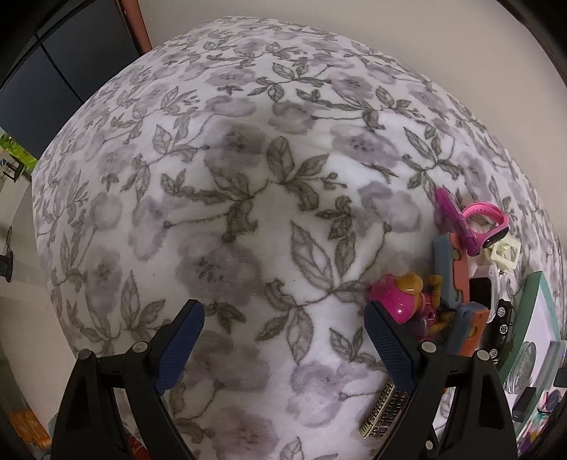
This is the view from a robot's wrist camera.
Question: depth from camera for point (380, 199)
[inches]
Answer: 7.2 inches

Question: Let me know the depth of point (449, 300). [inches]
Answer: 5.3 inches

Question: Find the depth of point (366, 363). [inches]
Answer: 5.8 inches

